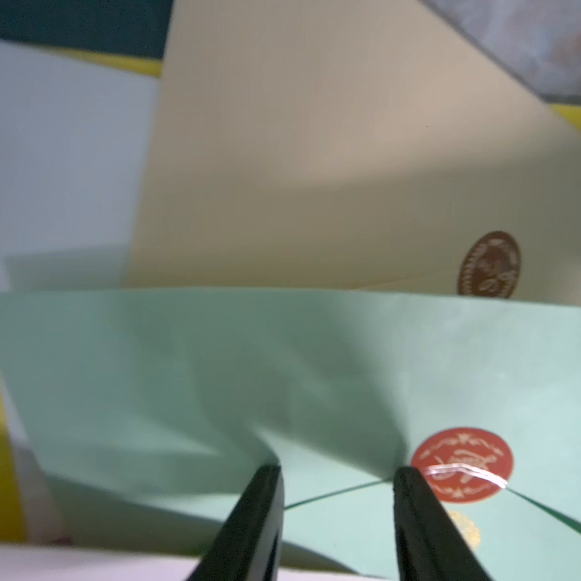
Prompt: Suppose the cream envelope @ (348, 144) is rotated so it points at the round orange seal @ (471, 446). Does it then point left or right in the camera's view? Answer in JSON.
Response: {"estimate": "right"}

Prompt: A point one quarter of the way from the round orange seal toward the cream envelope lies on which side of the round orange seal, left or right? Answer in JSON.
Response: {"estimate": "left"}

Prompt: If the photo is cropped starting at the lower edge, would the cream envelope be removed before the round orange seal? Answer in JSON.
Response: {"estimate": "no"}

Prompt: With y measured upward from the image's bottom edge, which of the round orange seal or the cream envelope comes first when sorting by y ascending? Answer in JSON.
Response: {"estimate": "the round orange seal"}

